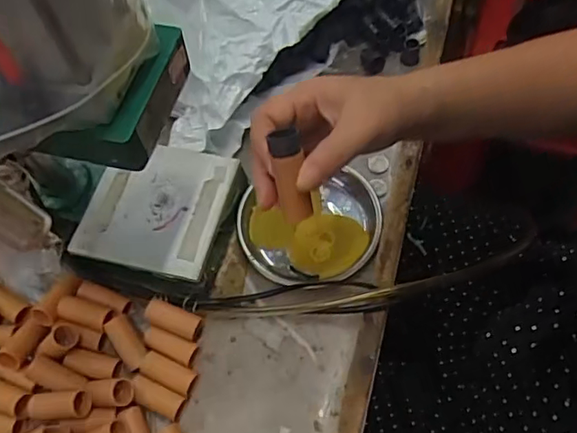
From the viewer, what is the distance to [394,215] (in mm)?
491

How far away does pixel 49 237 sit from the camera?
0.382 meters

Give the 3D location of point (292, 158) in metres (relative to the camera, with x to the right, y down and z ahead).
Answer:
(0.002, -0.035, 0.330)

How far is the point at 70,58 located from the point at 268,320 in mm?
266

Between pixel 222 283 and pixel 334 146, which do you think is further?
pixel 222 283

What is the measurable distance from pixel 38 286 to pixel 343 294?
276 mm

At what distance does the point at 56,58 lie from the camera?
291 mm

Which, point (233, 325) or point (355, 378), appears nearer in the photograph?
point (355, 378)

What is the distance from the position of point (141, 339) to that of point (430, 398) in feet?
0.917

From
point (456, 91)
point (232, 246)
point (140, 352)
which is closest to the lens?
point (456, 91)

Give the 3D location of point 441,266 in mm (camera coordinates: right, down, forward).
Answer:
(162, 54, 582)

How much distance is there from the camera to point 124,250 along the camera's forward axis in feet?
1.526

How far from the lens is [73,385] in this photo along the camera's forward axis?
0.444 m

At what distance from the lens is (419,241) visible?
591 mm

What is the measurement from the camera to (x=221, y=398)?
1.475 ft

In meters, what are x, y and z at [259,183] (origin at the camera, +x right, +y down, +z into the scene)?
(-0.019, -0.022, 0.357)

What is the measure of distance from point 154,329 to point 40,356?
0.309 feet

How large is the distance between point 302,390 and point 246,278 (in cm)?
11.1

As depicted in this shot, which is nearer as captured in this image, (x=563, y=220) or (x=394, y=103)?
(x=394, y=103)

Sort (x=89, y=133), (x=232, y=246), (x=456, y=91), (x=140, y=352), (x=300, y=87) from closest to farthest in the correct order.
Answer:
(x=89, y=133) < (x=300, y=87) < (x=456, y=91) < (x=140, y=352) < (x=232, y=246)

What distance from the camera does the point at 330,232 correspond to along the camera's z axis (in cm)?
50.8

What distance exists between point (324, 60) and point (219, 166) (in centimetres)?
19.8

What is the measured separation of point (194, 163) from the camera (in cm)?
51.4
